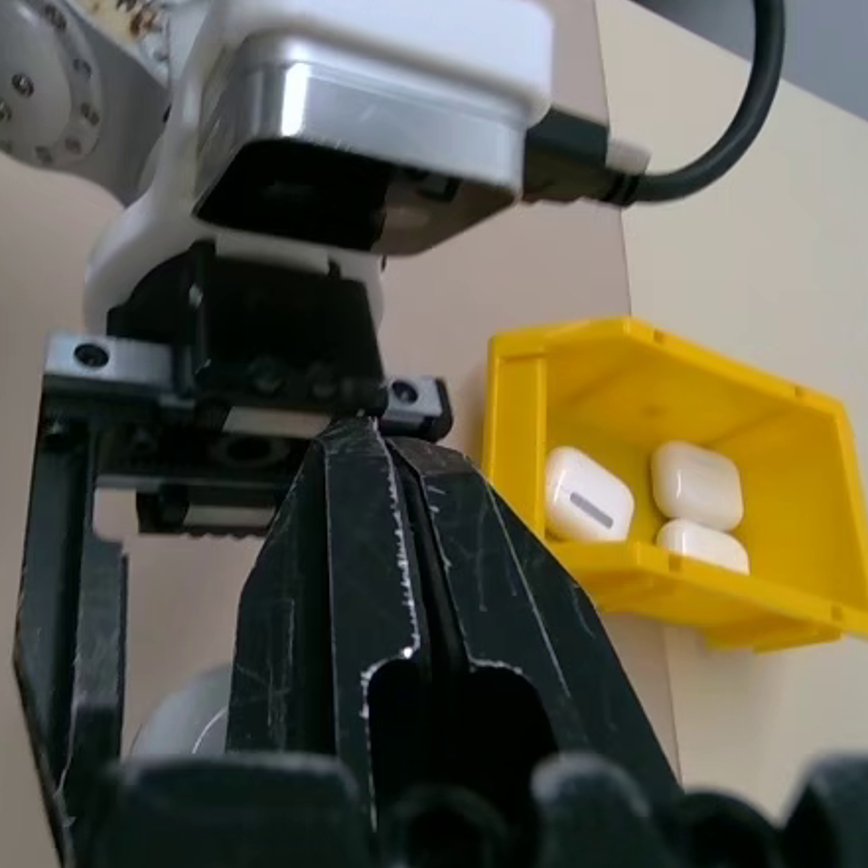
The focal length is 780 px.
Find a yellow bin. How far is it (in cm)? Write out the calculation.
Pixel: (616, 387)
Opposite edges: (652, 617), (731, 362)
Span in the image = √((731 - 652)² + (617 - 362)²) = 267 px
True span ≈ 12.4 cm
Distance from the camera = focal length × true span / span in the image = 780 × 12.4 / 267 = 36.2 cm
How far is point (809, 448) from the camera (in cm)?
38.9
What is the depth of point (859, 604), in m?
0.347
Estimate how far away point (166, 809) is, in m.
0.042
